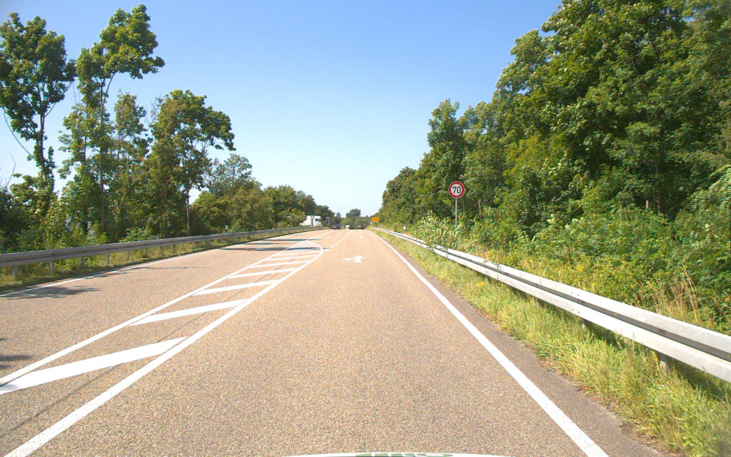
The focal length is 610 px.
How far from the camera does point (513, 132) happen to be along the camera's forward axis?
41.9 meters

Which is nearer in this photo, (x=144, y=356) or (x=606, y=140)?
(x=144, y=356)

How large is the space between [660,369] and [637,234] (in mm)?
11330

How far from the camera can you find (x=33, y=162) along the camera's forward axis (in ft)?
111

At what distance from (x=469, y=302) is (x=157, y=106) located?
36.7m

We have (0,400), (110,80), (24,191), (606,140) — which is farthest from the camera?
(110,80)

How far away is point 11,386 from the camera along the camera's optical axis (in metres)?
5.71

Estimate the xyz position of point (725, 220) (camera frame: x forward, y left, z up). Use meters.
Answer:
(9.92, -5.71, 0.07)

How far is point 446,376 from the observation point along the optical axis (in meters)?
6.28

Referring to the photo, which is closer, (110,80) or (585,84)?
(585,84)

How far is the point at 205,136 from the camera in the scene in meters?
51.7

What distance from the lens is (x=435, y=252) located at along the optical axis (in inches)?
918

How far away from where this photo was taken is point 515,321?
28.8 ft

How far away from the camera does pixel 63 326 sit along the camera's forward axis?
29.8ft

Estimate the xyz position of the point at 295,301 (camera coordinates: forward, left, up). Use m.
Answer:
(12.15, 1.50, -1.43)

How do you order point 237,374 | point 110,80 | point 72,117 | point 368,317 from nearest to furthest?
point 237,374 < point 368,317 < point 110,80 < point 72,117

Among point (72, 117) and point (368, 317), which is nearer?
point (368, 317)

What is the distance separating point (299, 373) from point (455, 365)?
1727 millimetres

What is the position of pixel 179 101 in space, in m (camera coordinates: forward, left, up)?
(51.35, 16.07, 9.85)

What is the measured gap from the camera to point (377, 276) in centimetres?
1783

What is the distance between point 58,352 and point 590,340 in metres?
6.26

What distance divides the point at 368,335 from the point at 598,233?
8.63 metres

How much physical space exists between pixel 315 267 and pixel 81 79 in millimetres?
22945
